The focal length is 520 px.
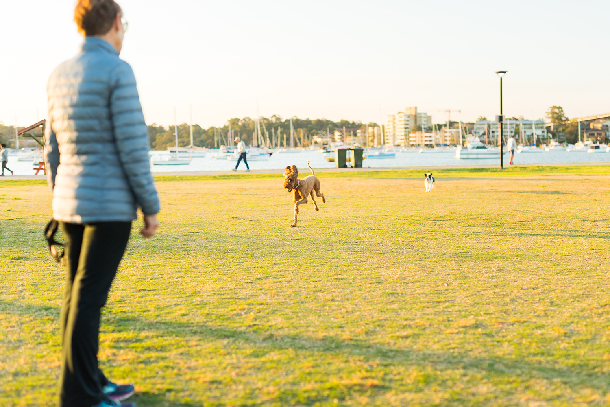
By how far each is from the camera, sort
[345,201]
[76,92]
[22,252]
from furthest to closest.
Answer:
[345,201] > [22,252] > [76,92]

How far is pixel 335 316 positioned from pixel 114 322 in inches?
64.6

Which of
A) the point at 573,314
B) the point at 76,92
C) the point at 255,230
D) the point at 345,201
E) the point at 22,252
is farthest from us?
the point at 345,201

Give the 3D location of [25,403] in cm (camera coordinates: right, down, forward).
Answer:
(-139, 99, 261)

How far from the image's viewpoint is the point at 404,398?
8.57 ft

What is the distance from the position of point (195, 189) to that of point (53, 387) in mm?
15291

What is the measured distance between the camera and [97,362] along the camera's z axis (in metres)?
2.74

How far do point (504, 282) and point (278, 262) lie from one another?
244 cm

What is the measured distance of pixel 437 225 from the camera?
28.8ft

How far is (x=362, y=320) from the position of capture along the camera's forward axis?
3875mm

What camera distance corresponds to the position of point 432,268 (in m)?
5.66

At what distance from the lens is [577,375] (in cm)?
284

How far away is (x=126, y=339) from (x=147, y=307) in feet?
2.54

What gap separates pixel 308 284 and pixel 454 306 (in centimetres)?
140

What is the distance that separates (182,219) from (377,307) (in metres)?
6.55

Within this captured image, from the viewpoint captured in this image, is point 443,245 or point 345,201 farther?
point 345,201

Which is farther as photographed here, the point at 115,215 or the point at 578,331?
the point at 578,331

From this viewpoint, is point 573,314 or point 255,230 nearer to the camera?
point 573,314

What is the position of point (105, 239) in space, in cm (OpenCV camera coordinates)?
(-91, 16, 239)

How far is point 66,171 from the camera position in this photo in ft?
7.94

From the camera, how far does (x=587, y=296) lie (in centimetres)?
443

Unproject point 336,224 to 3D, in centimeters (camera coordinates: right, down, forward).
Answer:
(55, 36, 913)

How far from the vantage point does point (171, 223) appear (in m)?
9.52
